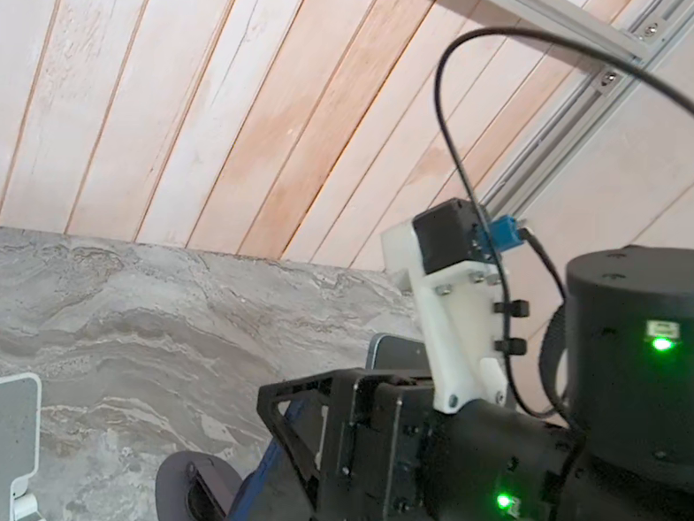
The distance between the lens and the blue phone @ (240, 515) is 38.3 cm.
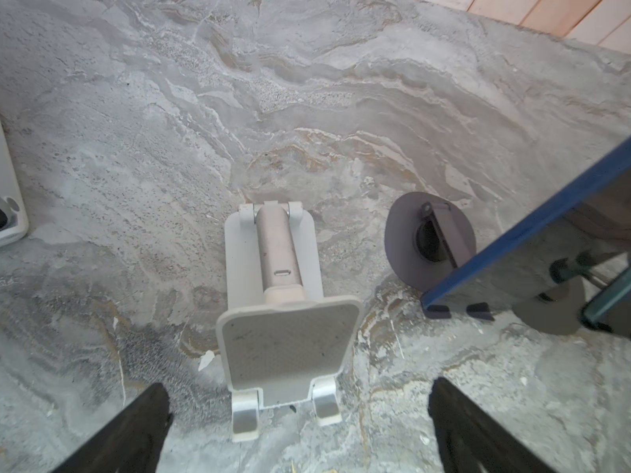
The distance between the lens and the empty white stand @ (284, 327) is 11.3 cm.
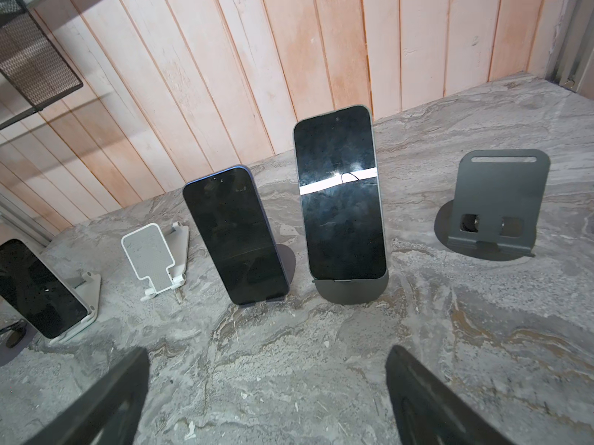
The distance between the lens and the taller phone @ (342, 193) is 23.5 cm.
